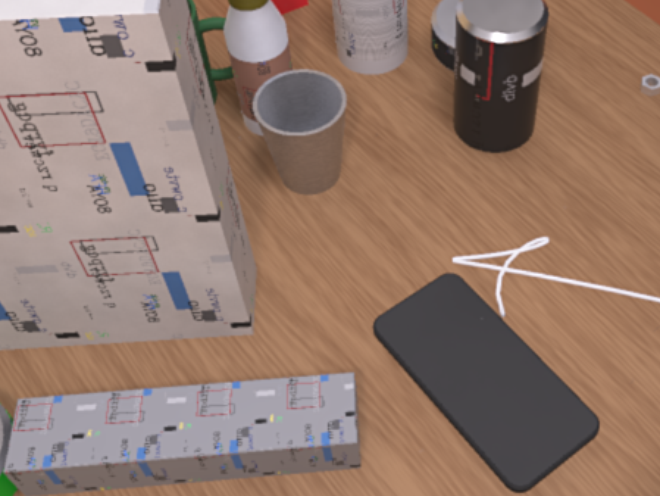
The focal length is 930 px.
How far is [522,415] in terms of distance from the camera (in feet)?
1.908

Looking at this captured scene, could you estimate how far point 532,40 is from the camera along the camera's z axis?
24.99 inches

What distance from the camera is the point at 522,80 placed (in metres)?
0.661

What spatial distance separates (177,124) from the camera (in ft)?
1.578

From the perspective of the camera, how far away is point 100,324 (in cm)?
63.2

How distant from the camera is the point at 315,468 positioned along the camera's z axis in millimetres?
577

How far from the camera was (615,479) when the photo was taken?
559mm

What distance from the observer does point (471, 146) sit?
0.724 meters

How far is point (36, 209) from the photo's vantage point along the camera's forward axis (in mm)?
536

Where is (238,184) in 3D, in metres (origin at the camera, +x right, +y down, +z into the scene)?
(-0.070, -0.049, 0.729)

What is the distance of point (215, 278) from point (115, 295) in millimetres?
66

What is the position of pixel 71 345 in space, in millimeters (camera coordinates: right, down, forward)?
(-174, 66, 653)

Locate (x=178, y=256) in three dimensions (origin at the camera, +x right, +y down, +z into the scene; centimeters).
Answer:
(-9.0, 0.5, 57.2)
